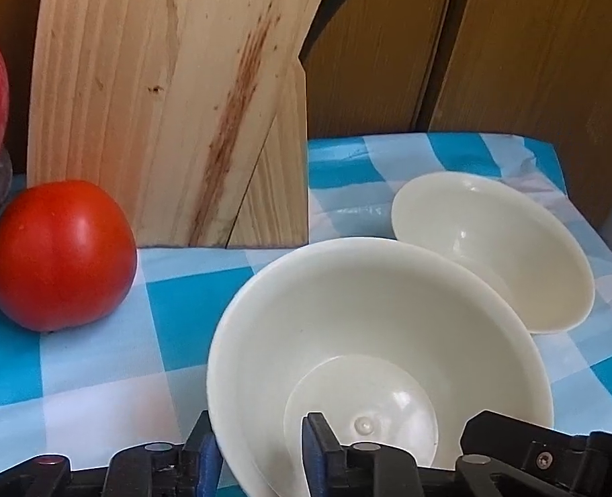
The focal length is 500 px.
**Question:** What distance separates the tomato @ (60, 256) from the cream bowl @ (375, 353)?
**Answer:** ~5.1 inches

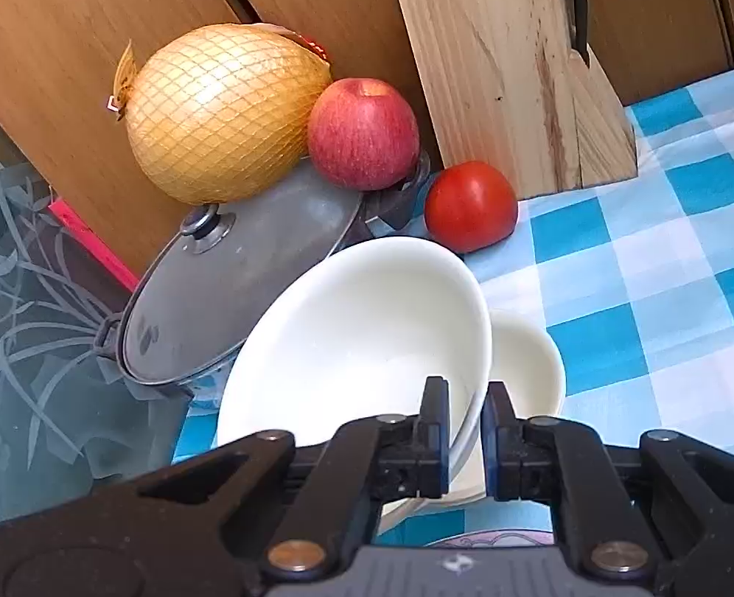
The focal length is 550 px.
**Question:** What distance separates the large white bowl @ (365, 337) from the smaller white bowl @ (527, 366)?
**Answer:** ~3.3 inches

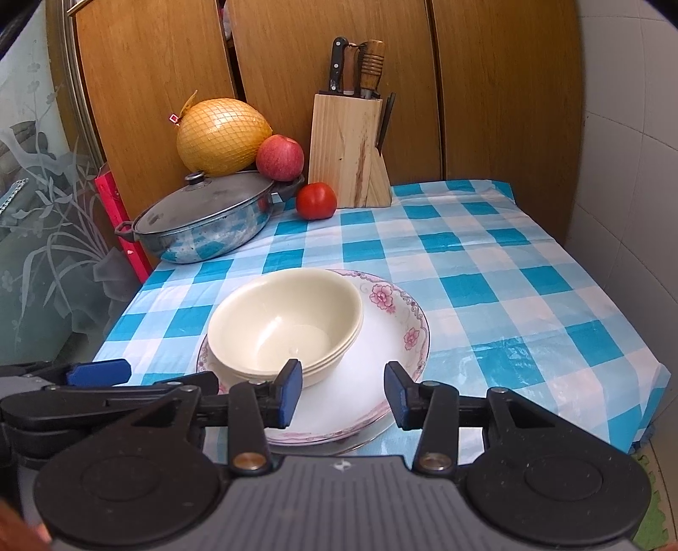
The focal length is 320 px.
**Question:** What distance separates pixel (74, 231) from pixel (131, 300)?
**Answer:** ~11.7 inches

